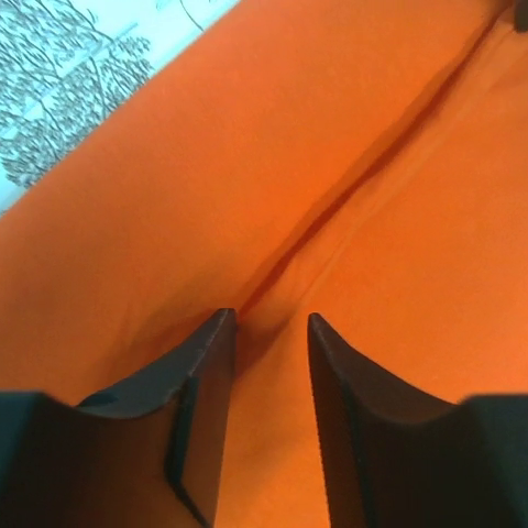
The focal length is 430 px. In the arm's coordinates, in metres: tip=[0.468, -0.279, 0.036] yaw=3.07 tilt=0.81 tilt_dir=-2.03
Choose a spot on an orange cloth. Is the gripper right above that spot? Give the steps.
Orange cloth: pixel (404, 169)
Where the gripper would land: (257, 313)
Error right in the image: about 0.062 m
Error up in the image: about 0.054 m
Image right, in the arm's axes = (cos(yaw), sin(yaw)) = (cos(3.07), sin(3.07)) = (-0.997, 0.072)
Image up, in the arm's axes = (-sin(yaw), cos(yaw)) = (-0.072, -0.997)
Move = error right * image right + error up * image up = 0.062 * (-0.997, 0.072) + 0.054 * (-0.072, -0.997) = (-0.066, -0.049) m
Goal = tip + move = (0.468, -0.279) + (-0.066, -0.049) = (0.402, -0.328) m
Length of the move = sqrt((-0.066)^2 + (-0.049)^2) = 0.082 m
Lined up (within 0.02 m)? 0.082 >= 0.02, so no
